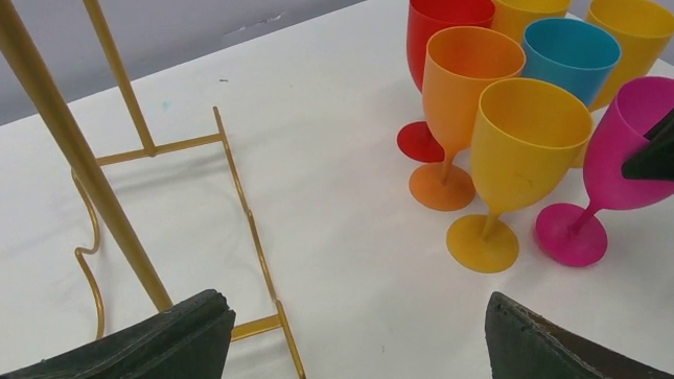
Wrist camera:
**Question:** From the jaws, how far left or right is the gold rack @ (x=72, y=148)?
(a) left: 116 millimetres
(b) right: 116 millimetres
**Answer:** (a) left: 116 millimetres

**Question:** How far does the hand need to go straight ahead to be even with the gold rack?
(a) 63 millimetres
(b) 31 millimetres
**Answer:** (a) 63 millimetres

